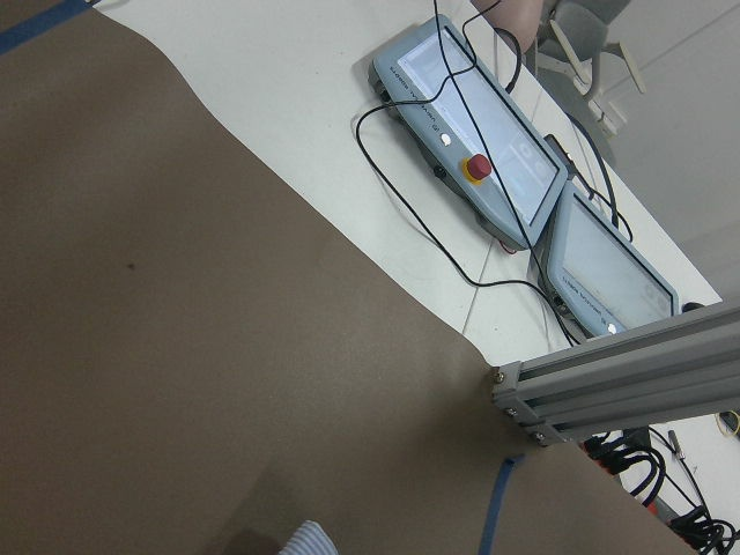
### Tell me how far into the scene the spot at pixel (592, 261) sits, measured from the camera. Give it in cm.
75.8 cm

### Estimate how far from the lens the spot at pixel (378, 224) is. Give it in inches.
22.0 in

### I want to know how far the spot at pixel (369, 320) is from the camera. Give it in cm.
35.9 cm

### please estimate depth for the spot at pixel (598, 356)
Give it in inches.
13.8 in

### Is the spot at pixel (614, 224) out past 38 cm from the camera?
yes

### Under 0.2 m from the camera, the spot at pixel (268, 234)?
no

